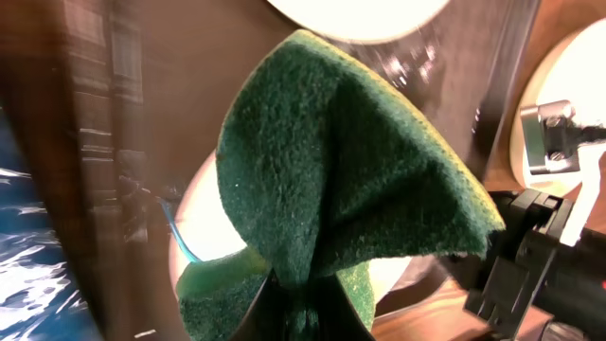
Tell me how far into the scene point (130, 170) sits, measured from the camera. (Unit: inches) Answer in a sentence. The distance from the camera to point (130, 170) is 6.1 inches.
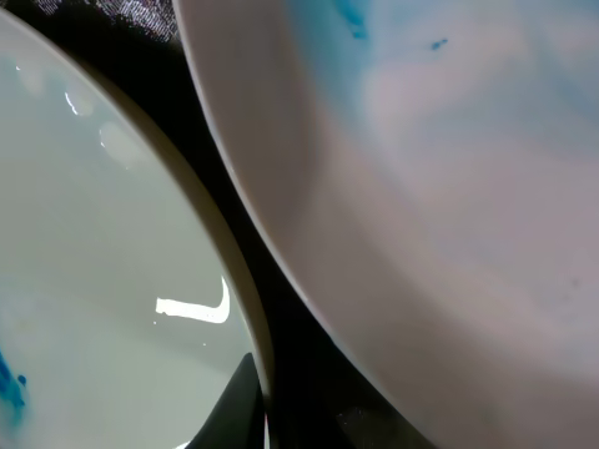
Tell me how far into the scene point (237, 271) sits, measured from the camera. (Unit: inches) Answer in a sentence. The distance from the camera to point (237, 271) is 3.3 inches.
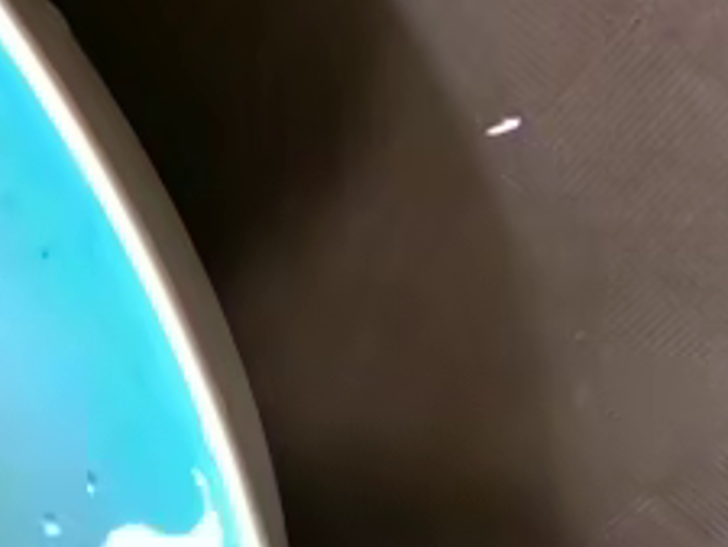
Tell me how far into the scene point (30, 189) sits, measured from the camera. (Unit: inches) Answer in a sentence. The distance from the camera to point (30, 189) is 3.3 inches.
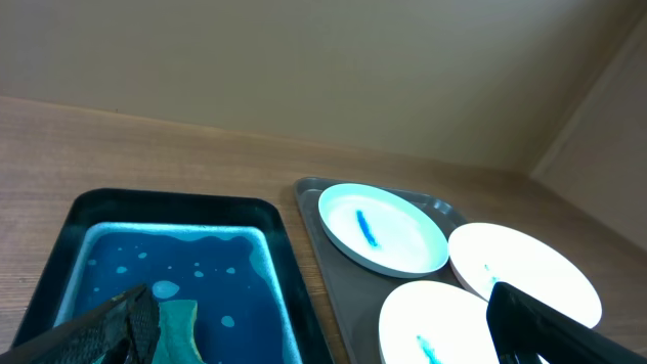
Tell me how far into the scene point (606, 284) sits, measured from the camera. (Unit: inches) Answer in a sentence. The distance from the camera to point (606, 284) is 21.1 inches.
